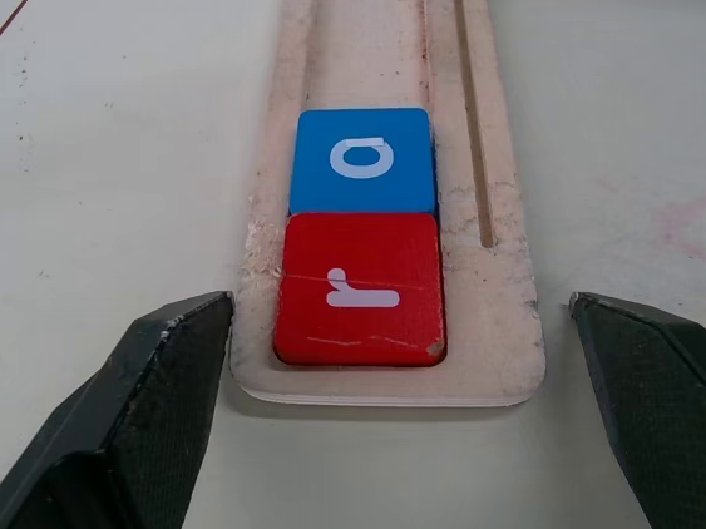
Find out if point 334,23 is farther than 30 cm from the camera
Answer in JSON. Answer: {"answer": false}
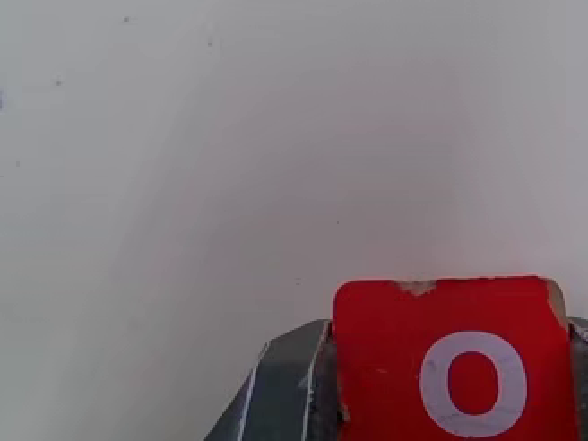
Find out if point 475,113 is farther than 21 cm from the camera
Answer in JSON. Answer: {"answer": false}
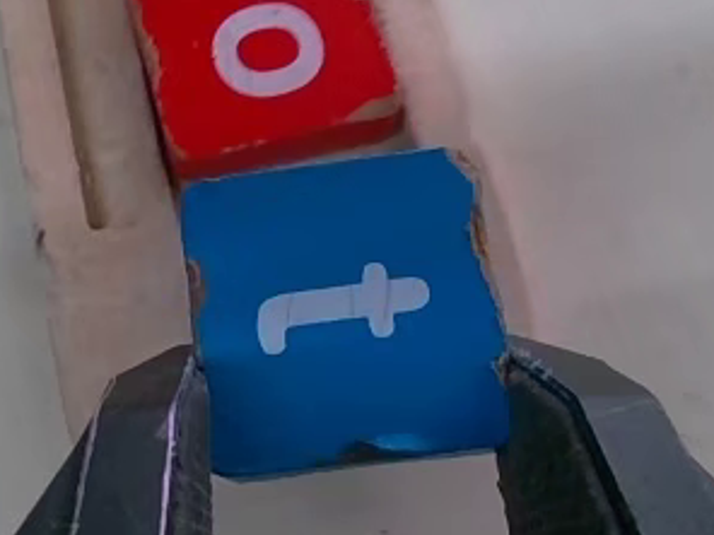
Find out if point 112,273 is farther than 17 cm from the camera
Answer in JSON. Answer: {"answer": false}
